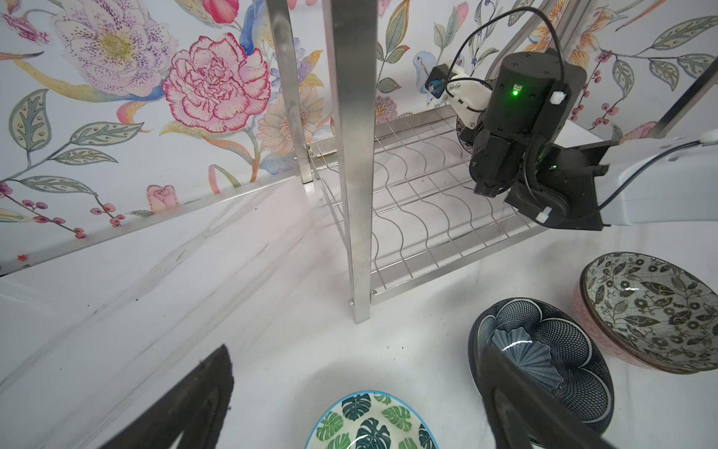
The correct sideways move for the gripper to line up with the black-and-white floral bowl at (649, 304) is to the right.
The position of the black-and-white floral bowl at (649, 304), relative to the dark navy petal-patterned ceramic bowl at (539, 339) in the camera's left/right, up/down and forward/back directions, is 0.147 m right, 0.028 m up and 0.022 m forward.
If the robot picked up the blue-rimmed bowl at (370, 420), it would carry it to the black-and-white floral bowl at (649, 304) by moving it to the right in the frame.
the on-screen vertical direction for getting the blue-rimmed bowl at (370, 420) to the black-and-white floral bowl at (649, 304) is up
